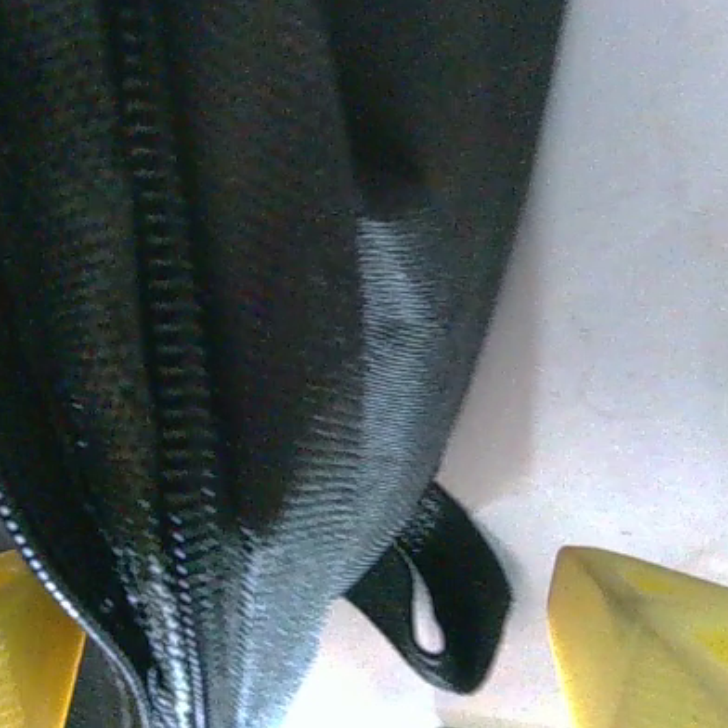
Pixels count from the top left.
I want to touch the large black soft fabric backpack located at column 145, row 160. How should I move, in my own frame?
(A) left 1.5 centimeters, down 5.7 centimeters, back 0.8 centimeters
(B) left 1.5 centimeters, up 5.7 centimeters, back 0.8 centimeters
B

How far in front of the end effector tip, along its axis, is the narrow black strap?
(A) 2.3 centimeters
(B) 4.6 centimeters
B

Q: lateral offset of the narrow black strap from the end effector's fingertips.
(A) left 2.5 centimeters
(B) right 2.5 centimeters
B

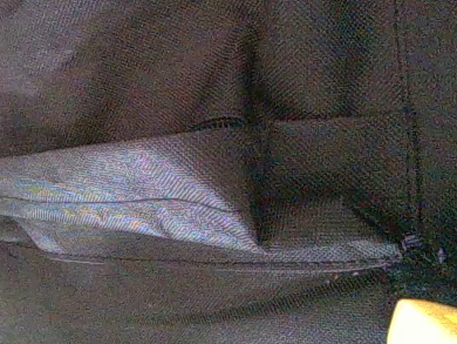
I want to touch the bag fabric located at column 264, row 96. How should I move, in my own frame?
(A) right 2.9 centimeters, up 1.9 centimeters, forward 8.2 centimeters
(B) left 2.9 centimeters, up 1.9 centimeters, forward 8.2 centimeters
A

